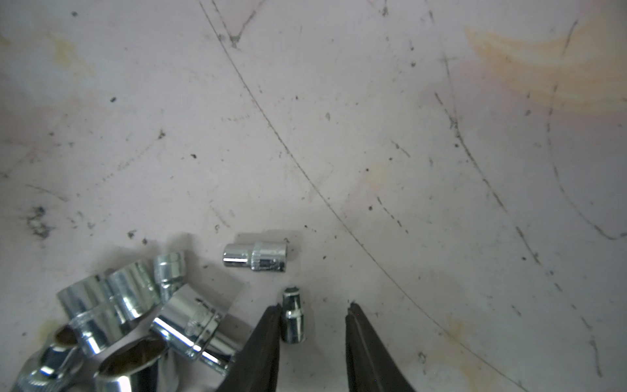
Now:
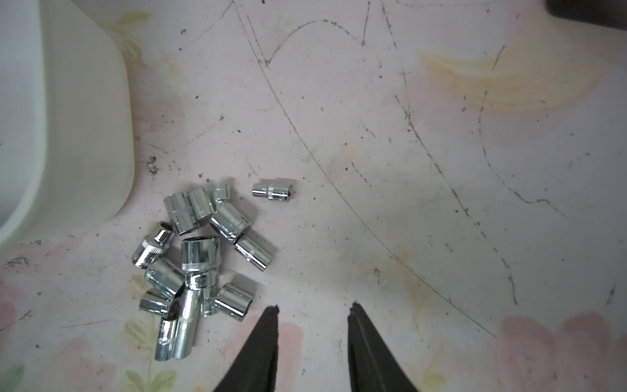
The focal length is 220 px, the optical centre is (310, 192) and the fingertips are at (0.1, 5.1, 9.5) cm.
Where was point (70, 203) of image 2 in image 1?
out of view
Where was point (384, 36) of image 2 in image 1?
[414, 3]
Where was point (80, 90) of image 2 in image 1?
out of view
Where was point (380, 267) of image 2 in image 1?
[425, 349]
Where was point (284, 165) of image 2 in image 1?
[273, 208]
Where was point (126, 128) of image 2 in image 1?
out of view
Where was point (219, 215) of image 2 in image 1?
[169, 312]
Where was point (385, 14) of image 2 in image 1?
out of view
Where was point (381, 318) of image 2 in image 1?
out of view
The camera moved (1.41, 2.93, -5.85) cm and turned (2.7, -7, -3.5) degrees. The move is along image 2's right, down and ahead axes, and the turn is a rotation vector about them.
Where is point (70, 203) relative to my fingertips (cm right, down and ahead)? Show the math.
Match in image 1: out of view, so can't triangulate
Depth: about 11.1 cm
Right of the camera = (x - centre x) * depth / focal length = (70 - 310) * 11.1 / 220 = -12.1 cm
Down from the camera = (y - centre y) * depth / focal length = (203 - 192) * 11.1 / 220 = 0.6 cm
Offset = (right, down, depth) - fingertips = (-12.1, 0.6, 11.1) - (0.1, 5.1, 9.5) = (-12.2, -4.5, 1.6) cm
Between the fingers? no
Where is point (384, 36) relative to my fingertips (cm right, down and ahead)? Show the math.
Match in image 1: (414, 3)
Lens distortion: small
Corrected for the turn = (414, 3) rotated by (-2.7, 7, 3.5) degrees = (456, 16)
Parallax in x = 456 - 384 = 72 px
Pixels from centre = 456 - 310 = 146 px
Depth = (focal length * move right - pixels from centre * move ahead) / parallax = (220 * 1.41 - 146 * (-5.85)) / 72 = (310.2 - (-854.1)) / 72 = 1164.3 / 72 = 16.2 cm
Right of the camera: about 5.4 cm
Down from the camera: about -10.7 cm
Offset = (right, down, depth) - fingertips = (5.4, -10.7, 16.2) - (0.1, 5.1, 9.5) = (5.3, -15.8, 6.7) cm
Between the fingers? no
